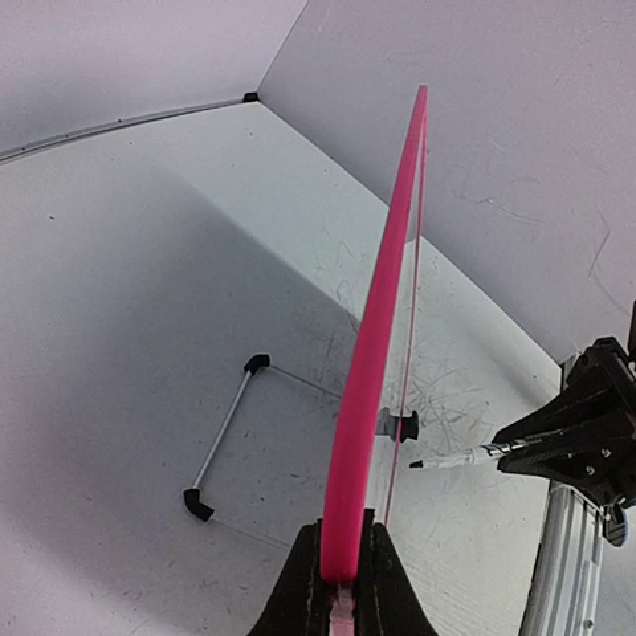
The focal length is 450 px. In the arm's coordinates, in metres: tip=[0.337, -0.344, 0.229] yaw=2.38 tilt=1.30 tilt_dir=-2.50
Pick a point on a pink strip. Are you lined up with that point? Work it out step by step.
Pink strip: pixel (362, 396)
Going straight down, the gripper lands at: (169, 614)
Offset right in the image ~ -0.018 m, after correcting for the viewing angle (in raw pixels, the point is right of the landing spot)
Offset up in the image ~ 0.010 m
Image right, in the arm's axes = (cos(yaw), sin(yaw)) = (cos(2.38), sin(2.38)) = (-0.724, 0.690)
Image up, in the arm's axes = (-sin(yaw), cos(yaw)) = (-0.690, -0.724)
Move = offset right * image right + offset up * image up = -0.018 * (-0.724, 0.690) + 0.010 * (-0.690, -0.724) = (0.006, -0.020) m
Goal = tip + move = (0.337, -0.344) + (0.006, -0.020) = (0.343, -0.364) m
Length of the move = sqrt(0.006**2 + (-0.020)**2) = 0.021 m
Lined up (within 0.02 m)? 0.021 >= 0.02, so no
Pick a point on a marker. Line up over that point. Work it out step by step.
Marker: pixel (482, 453)
Going straight down, the gripper lands at: (169, 614)
Offset right in the image ~ 0.121 m
Offset up in the image ~ 0.081 m
Image right, in the arm's axes = (cos(yaw), sin(yaw)) = (cos(2.38), sin(2.38)) = (-0.724, 0.690)
Image up, in the arm's axes = (-sin(yaw), cos(yaw)) = (-0.690, -0.724)
Move = offset right * image right + offset up * image up = 0.121 * (-0.724, 0.690) + 0.081 * (-0.690, -0.724) = (-0.143, 0.025) m
Goal = tip + move = (0.337, -0.344) + (-0.143, 0.025) = (0.194, -0.319) m
Length of the move = sqrt((-0.143)**2 + 0.025**2) = 0.145 m
Lined up already (within 0.02 m)? 0.145 >= 0.02, so no
